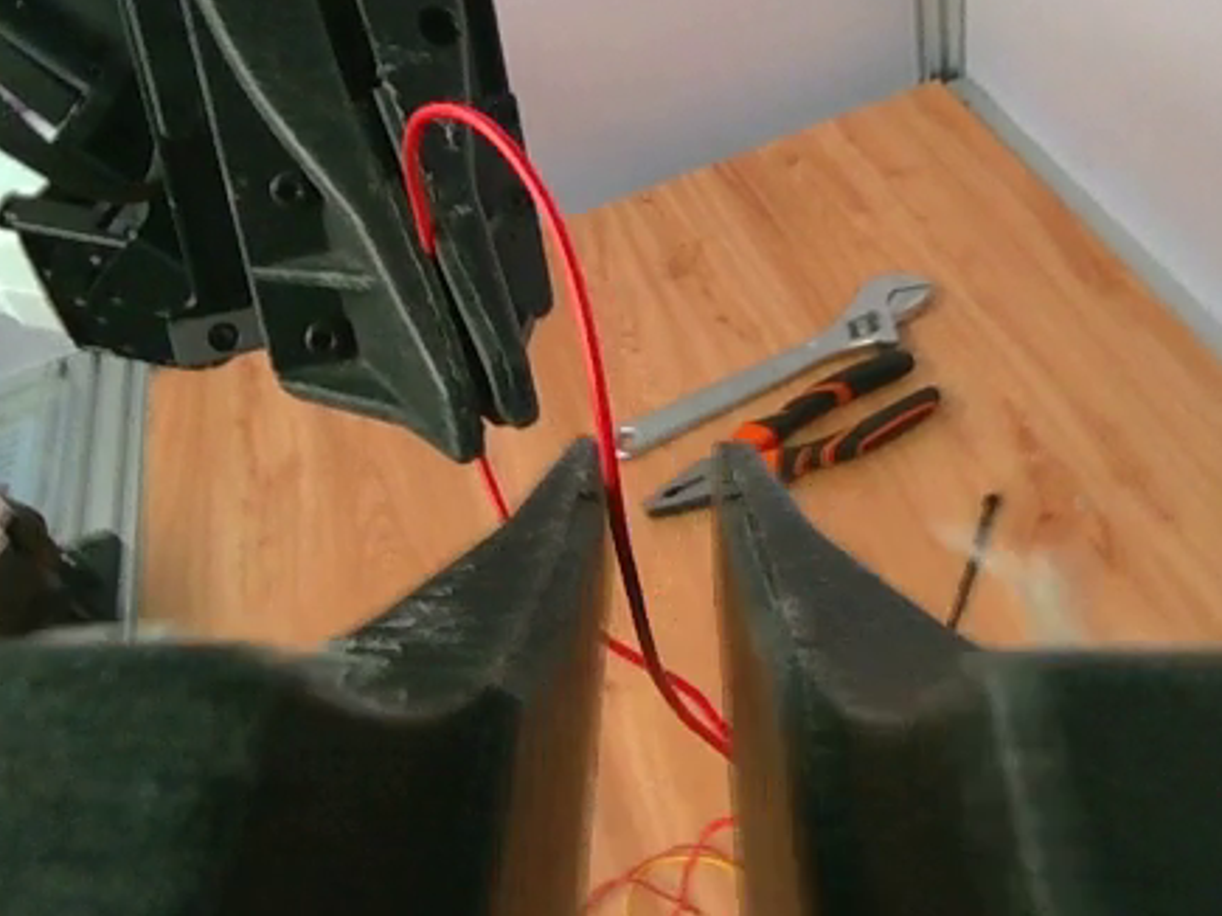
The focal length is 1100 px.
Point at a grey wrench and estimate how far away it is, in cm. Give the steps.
Location: (886, 299)
Edges: (631, 457), (930, 285)
Size in pixels = sqrt((930 - 631)^2 + (457 - 285)^2) = 345 px
Actual size ≈ 23.9 cm
Depth = focal length * actual size / size in pixels = 1100 * 23.9 / 345 = 76.2 cm
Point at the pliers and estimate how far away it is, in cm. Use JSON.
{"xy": [866, 425], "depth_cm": 68.3}
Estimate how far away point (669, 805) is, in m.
0.561
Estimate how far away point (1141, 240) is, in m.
0.763
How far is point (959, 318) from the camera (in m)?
0.751
